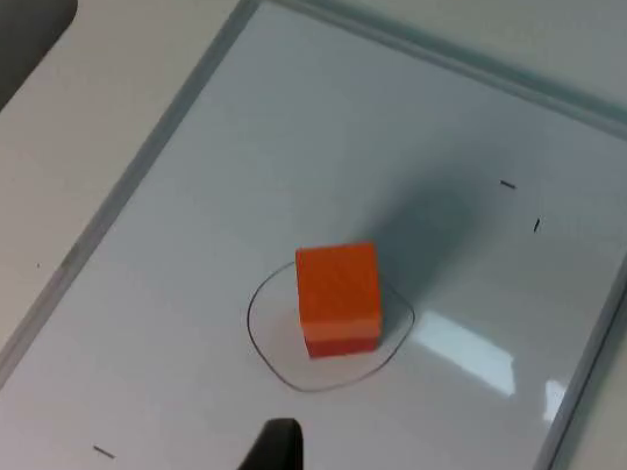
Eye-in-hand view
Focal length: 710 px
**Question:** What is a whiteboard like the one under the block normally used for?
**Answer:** It is used for writing and drawing on with erasable markers.

**Question:** Depth ordering question: the point at (x=7, y=112) in front of the point at (x=323, y=314) relative to the camera? Answer in JSON.
**Answer:** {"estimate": false}

**Question:** distance camera the orange cube at (x=337, y=293)
(in centimeters) Answer in JSON.
**Answer:** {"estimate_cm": 42.7}

**Question:** The point at (x=4, y=356) — depth, in centimeters? Answer in JSON.
**Answer:** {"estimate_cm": 54.1}

**Question:** Roughly how far is the point at (x=323, y=314) from the orange cube at (x=337, y=293) in the actual scene, in centimeters? Answer in JSON.
**Answer:** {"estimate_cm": 1.5}

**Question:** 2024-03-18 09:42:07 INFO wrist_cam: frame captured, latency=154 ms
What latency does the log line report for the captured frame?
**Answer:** 154 ms

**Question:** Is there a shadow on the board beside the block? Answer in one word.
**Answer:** Yes

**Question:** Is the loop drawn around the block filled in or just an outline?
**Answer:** Just an outline

